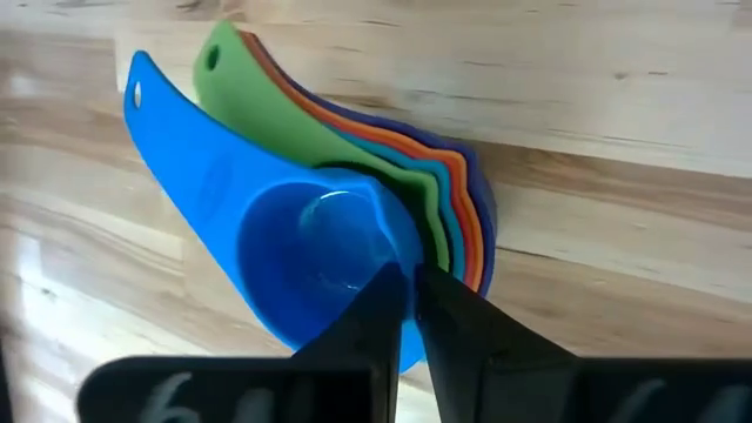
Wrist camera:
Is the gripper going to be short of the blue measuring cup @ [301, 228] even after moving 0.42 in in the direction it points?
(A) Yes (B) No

A

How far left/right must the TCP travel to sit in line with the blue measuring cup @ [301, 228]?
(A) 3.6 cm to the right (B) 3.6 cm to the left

B

